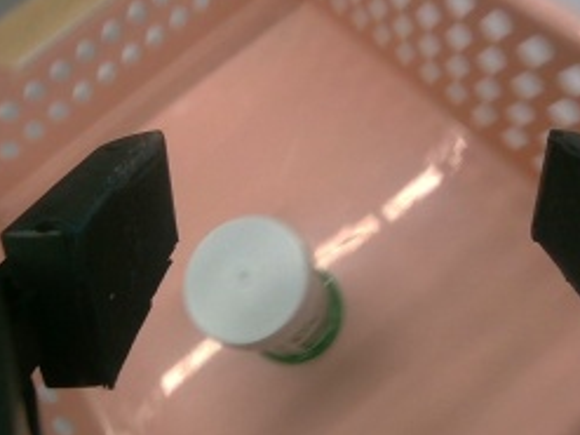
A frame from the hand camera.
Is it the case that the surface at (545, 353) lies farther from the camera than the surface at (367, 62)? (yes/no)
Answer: No
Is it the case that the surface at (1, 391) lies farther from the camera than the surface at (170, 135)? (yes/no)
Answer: No
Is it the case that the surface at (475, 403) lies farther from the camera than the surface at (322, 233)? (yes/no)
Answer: No
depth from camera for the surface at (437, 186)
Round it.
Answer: From the lens, the surface at (437, 186) is about 8 inches away.
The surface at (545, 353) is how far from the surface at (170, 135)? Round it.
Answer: The distance of the surface at (170, 135) from the surface at (545, 353) is about 8 inches.
